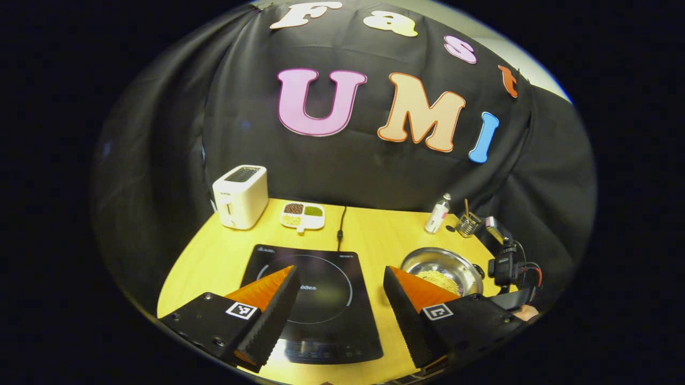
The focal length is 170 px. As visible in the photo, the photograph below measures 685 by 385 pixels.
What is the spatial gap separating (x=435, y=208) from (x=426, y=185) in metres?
0.140

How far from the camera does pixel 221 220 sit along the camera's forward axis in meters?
0.437

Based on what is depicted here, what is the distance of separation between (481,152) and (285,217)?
0.874 metres

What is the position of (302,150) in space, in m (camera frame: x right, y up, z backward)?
(-0.144, 0.182, -0.580)

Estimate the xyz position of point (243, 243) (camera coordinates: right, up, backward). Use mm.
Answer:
(-288, -159, -419)

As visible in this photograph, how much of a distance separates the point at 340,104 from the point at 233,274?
2.102 ft

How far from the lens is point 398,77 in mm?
417

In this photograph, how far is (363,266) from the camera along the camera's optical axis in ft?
1.382

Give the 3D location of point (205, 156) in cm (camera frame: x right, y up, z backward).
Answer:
(-60.1, 19.0, -55.0)

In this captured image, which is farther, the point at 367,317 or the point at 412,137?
the point at 412,137

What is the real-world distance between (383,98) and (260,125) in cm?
44.6

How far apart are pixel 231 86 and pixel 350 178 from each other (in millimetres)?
651

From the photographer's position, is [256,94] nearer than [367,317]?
No

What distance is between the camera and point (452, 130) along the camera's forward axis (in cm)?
51.2

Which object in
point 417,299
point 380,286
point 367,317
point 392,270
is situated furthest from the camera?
point 380,286

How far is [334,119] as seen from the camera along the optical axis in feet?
1.713

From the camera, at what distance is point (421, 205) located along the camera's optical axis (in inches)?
28.21

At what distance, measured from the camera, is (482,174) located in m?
0.621

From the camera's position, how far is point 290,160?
1.966 feet

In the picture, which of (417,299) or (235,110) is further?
(235,110)

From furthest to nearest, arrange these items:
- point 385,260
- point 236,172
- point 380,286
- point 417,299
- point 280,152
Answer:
point 280,152, point 236,172, point 385,260, point 380,286, point 417,299

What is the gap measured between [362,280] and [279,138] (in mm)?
565

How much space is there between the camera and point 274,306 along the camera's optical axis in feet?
0.260
